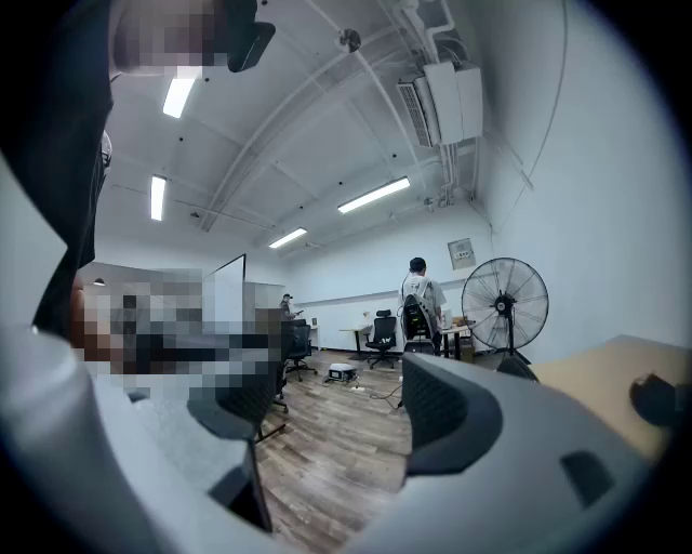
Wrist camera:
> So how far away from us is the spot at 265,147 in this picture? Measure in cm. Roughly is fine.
190 cm
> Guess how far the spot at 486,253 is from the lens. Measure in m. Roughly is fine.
2.48 m
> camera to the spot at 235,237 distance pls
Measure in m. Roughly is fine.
4.26 m
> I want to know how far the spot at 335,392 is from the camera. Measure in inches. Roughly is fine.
81 in
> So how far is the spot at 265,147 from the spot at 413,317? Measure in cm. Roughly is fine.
293 cm
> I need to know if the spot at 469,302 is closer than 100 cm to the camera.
no
